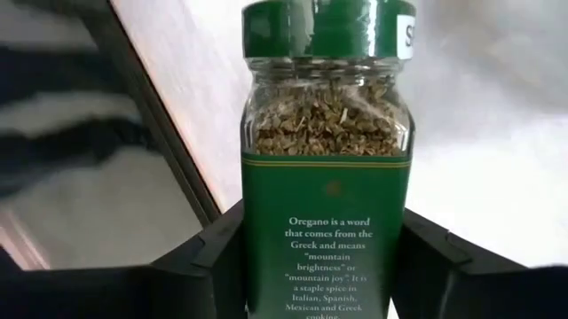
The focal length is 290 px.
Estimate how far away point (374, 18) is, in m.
0.063
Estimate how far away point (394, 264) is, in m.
0.080
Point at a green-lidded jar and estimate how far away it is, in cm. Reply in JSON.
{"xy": [328, 123], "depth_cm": 6.9}
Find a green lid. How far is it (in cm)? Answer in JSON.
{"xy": [293, 27], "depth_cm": 6.4}
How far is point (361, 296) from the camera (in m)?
0.080
